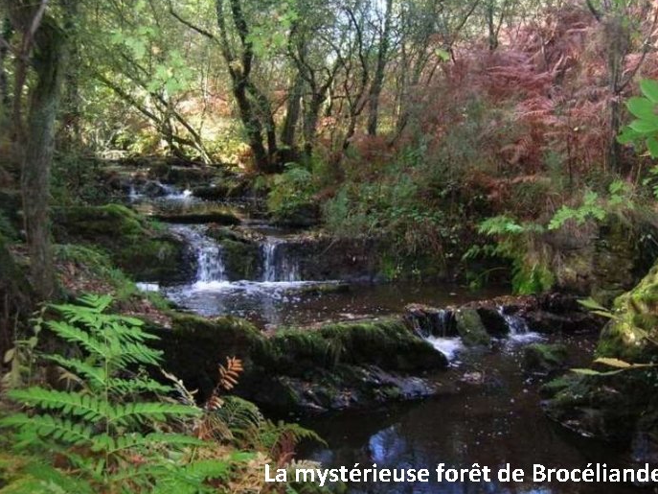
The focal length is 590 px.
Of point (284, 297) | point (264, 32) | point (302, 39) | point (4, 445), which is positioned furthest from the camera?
point (302, 39)

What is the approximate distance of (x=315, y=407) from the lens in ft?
20.9

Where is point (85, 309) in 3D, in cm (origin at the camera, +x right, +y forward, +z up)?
(-87, 211, -22)

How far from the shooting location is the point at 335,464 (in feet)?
17.4

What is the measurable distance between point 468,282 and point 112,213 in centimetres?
682

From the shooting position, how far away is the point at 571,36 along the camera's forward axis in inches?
523

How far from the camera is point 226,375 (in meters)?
3.52

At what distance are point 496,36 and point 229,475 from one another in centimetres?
1551

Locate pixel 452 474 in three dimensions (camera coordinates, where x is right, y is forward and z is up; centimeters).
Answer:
(108, 516, -199)

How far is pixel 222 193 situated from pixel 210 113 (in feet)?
17.0

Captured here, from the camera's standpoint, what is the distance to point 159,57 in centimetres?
466

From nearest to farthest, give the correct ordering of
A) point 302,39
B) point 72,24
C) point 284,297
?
point 72,24 → point 284,297 → point 302,39

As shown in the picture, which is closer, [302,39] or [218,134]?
[302,39]

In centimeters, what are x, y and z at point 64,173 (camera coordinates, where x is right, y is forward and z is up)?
(-497, 1108, 139)

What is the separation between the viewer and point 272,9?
11.6 metres

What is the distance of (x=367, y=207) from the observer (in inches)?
501

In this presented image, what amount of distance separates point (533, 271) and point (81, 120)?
9106mm

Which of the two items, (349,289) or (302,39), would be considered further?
(302,39)

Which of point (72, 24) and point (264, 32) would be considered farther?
point (72, 24)

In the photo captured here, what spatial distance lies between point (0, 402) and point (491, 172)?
10.3 meters

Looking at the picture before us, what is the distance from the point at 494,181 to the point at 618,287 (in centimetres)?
304

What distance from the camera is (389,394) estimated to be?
22.2 ft

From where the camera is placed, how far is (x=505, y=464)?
534 centimetres
